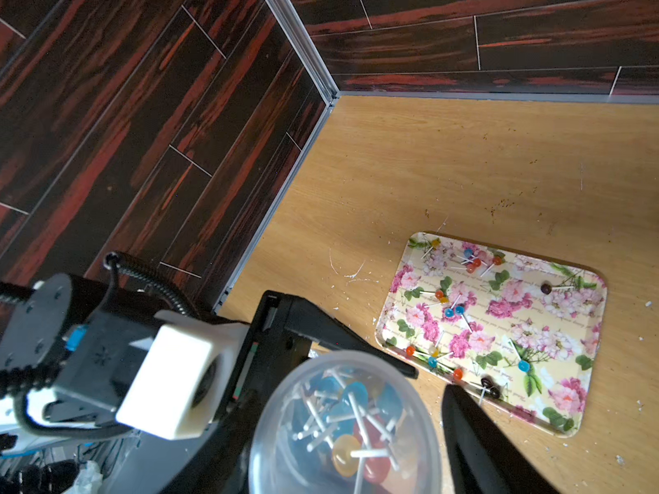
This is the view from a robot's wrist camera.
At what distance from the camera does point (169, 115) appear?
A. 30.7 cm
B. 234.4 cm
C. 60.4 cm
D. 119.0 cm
C. 60.4 cm
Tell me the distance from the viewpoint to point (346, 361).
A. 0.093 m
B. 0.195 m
A. 0.093 m
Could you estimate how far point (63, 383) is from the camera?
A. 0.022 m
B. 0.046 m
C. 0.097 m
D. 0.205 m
C. 0.097 m
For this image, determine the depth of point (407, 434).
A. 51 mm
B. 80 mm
B. 80 mm
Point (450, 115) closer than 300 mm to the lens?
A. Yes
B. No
B. No
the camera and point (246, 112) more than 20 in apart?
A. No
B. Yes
B. Yes
